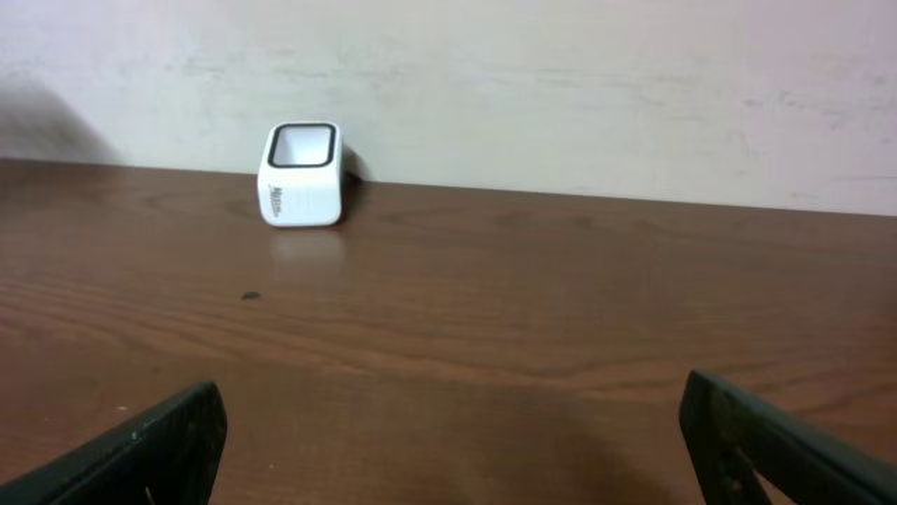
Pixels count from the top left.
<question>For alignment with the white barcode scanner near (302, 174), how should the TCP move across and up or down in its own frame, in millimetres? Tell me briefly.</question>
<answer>Move the gripper 152 mm left and 54 mm down.</answer>
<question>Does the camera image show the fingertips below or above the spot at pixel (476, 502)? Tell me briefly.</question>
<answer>In the camera image, the fingertips are above the spot at pixel (476, 502).</answer>
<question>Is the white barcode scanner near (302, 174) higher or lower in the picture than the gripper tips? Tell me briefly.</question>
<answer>The white barcode scanner near (302, 174) is higher in the picture.</answer>
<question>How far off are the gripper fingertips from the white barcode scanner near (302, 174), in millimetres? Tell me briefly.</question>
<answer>Something like 427 mm.</answer>
